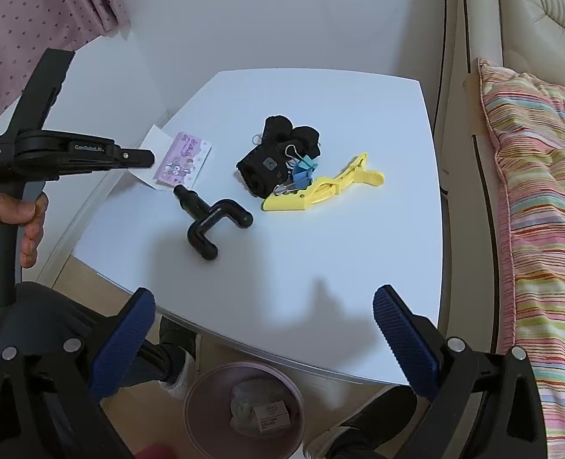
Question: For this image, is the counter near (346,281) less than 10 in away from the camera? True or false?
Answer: true

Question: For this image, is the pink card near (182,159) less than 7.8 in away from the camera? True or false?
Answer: false

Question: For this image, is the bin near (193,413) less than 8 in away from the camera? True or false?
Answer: false

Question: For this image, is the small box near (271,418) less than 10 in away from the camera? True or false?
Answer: false

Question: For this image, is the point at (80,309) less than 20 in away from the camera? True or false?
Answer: true

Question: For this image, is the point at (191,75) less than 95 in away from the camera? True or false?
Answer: true

